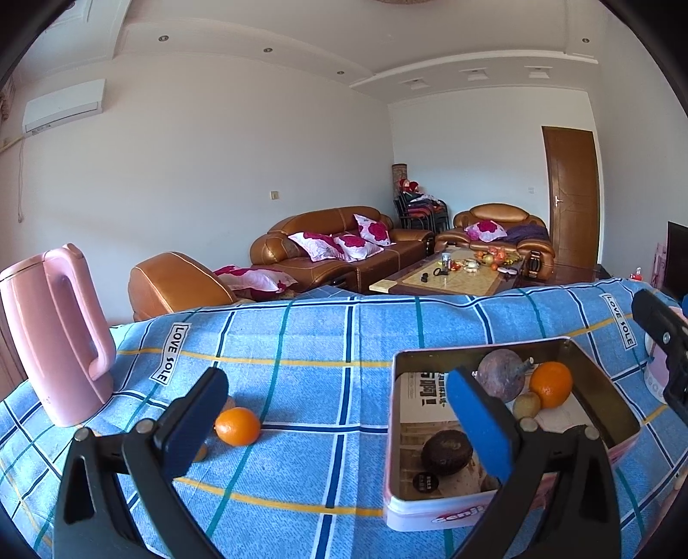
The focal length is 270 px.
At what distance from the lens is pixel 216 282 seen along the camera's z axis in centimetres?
100.9

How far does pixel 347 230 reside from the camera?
292.0 centimetres

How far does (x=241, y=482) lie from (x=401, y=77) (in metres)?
4.289

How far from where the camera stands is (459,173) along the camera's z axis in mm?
3509

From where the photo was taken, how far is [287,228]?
2.500 meters

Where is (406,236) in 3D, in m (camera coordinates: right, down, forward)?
(0.896, -0.742, 3.250)

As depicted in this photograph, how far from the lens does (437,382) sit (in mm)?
235

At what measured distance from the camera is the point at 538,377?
18.0 centimetres

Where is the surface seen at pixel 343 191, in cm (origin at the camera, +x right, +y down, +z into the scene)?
(9.2, -136.1, 330.2)

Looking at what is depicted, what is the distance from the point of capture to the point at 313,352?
0.285 metres

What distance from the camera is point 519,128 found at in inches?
103.79

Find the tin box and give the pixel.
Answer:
(602, 389)

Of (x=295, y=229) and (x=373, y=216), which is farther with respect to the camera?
(x=373, y=216)

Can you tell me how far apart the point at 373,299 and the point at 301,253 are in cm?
206.6

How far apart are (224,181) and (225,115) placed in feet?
2.362

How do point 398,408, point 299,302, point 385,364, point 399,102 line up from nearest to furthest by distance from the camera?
1. point 398,408
2. point 385,364
3. point 299,302
4. point 399,102

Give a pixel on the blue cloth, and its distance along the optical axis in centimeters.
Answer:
(301,344), 29.1 centimeters

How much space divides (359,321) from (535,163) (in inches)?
167.34
